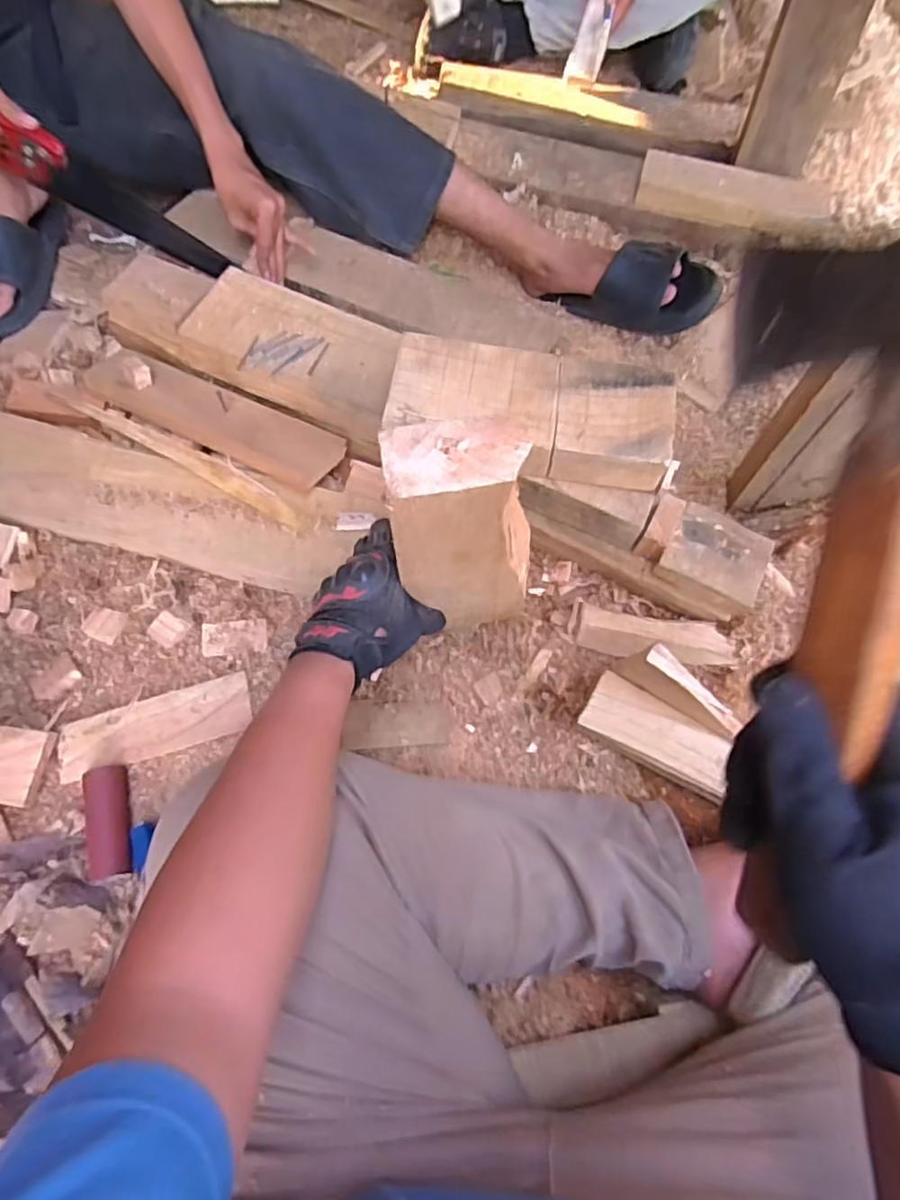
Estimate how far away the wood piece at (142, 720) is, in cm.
66.2
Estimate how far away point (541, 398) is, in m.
0.641
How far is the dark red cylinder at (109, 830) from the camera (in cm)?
62.4
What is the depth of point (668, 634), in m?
0.672
